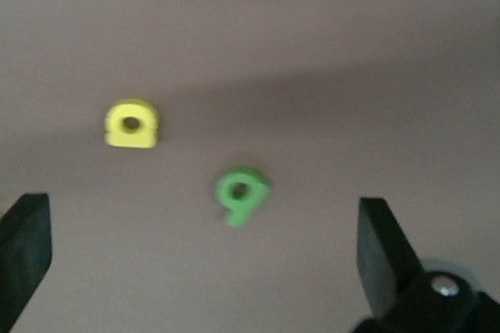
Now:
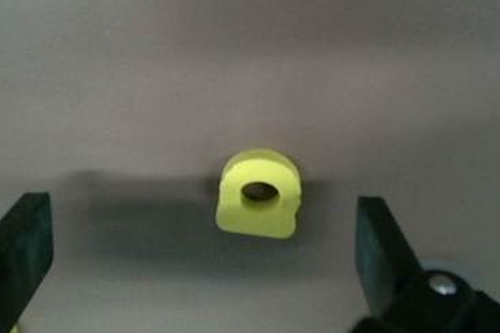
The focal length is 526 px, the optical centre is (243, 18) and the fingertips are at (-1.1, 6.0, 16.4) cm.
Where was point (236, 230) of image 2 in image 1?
[120, 145]
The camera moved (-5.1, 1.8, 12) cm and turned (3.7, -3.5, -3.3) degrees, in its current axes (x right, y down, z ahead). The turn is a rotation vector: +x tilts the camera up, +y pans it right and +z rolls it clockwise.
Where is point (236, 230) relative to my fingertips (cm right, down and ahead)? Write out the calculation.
Match in image 1: (120, 145)
Lens distortion: small
Corrected for the turn = (120, 145) rotated by (-3.7, 3.5, 3.3) degrees = (144, 173)
Shift in x = 144 - 236 = -92 px
Pixels from centre = 144 - 243 = -99 px
Depth = (focal length × move right - pixels from centre × move ahead) / shift = (526 × (-5.1) - (-99) × 12) / (-92) = (-2682.6 - (-1188)) / (-92) = -1494.6 / (-92) = 16.2 cm
Right of the camera = (x - centre x) × depth / focal length = (236 - 243) × 16.2 / 526 = -0.2 cm
Down from the camera = (y - centre y) × depth / focal length = (230 - 18) × 16.2 / 526 = 6.5 cm
Offset = (right, down, depth) - fingertips = (-0.2, 6.5, 16.2) - (-1.1, 6.0, 16.4) = (0.9, 0.5, -0.2) cm
Between the fingers? yes
